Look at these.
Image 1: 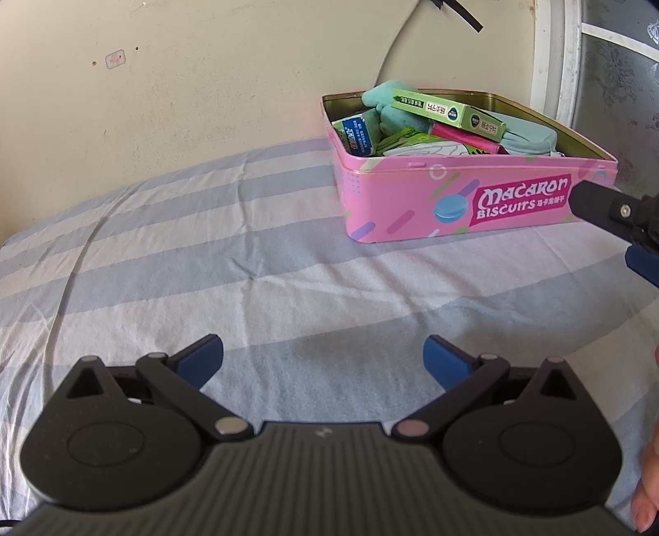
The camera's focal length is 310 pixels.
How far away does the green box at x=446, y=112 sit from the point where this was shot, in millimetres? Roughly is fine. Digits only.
272
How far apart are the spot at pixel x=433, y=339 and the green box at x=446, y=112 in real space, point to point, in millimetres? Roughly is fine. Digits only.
255
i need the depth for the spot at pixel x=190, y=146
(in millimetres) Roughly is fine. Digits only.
440
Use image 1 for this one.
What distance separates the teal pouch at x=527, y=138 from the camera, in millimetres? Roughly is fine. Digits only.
271
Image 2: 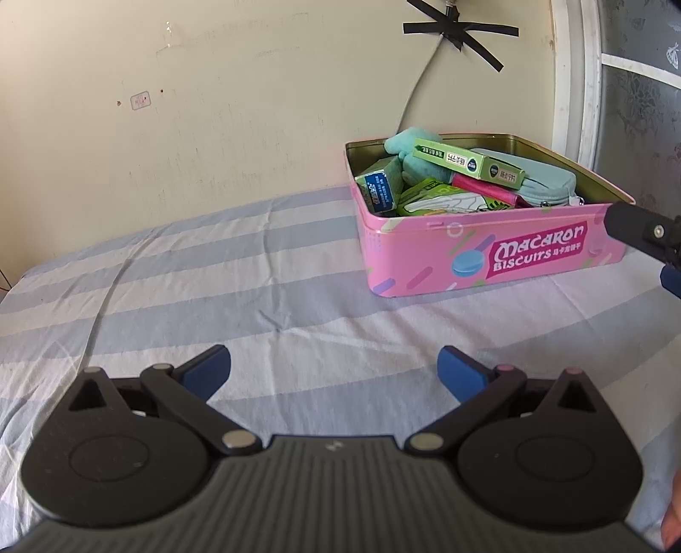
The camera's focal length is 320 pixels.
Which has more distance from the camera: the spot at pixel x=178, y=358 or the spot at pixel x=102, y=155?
spot at pixel x=102, y=155
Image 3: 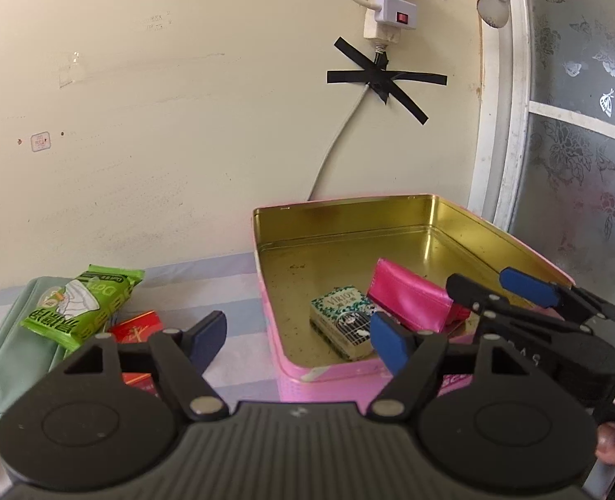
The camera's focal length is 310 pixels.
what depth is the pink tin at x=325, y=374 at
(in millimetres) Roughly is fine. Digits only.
169
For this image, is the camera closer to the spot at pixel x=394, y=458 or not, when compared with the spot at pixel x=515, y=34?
Yes
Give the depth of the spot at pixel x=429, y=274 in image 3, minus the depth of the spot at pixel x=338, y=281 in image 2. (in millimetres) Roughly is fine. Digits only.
104
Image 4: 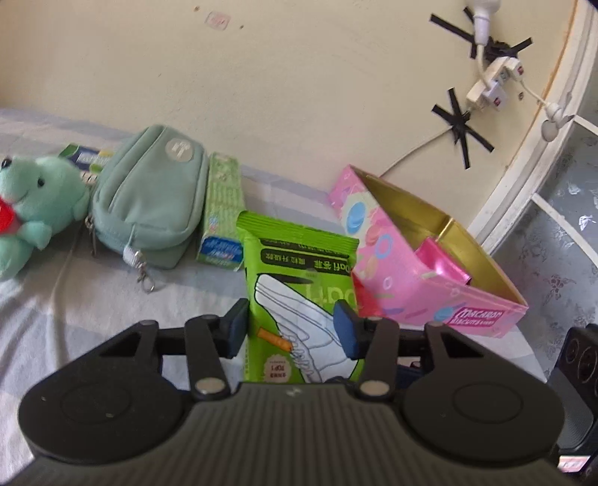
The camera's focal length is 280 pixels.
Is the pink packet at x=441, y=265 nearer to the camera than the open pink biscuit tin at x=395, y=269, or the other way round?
open pink biscuit tin
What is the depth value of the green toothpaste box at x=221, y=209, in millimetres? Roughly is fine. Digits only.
254
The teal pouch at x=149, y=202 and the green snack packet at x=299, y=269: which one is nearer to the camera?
green snack packet
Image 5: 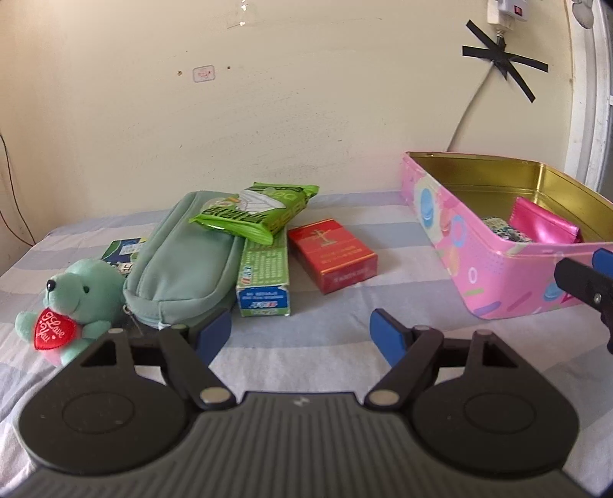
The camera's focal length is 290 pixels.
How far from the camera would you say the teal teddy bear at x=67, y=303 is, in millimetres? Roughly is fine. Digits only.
163
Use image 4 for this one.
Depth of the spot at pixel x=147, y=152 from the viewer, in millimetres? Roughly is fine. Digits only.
245
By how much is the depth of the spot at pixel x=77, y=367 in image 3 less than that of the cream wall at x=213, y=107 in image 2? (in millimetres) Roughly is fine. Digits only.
339
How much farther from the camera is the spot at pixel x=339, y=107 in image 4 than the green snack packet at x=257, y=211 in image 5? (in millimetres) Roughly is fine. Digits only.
162
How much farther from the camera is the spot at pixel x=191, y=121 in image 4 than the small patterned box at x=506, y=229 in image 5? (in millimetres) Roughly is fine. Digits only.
145
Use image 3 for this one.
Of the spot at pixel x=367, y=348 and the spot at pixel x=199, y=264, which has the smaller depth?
spot at pixel x=367, y=348
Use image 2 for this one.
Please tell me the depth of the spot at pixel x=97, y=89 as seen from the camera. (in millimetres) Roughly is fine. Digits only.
336
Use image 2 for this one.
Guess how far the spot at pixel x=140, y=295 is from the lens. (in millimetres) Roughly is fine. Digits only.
316
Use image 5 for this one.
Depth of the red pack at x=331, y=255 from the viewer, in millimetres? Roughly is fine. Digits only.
254
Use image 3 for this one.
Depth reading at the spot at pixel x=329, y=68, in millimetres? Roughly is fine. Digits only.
385
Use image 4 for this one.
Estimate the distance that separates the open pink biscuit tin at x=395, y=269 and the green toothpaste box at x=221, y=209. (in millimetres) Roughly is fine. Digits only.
185
